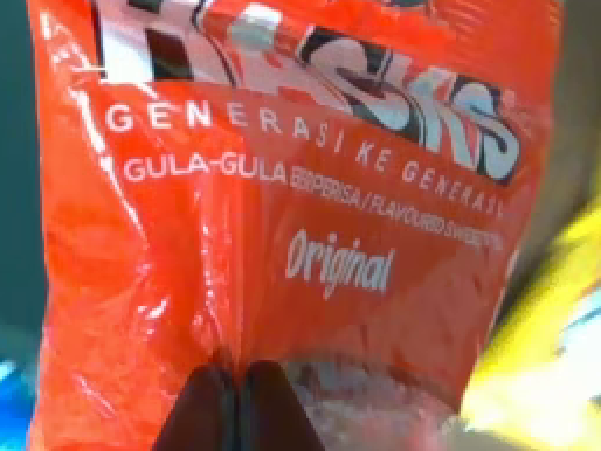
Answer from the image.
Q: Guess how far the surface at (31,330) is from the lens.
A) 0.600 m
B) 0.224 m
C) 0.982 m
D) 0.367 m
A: B
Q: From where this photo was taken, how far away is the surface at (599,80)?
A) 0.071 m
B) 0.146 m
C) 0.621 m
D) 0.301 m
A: D
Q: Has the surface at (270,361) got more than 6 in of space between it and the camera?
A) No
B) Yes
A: A
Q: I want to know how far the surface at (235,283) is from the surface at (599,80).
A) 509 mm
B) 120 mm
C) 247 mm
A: C
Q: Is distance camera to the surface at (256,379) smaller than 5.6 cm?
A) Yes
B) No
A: B
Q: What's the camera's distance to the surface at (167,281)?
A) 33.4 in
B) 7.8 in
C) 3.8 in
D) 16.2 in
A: C
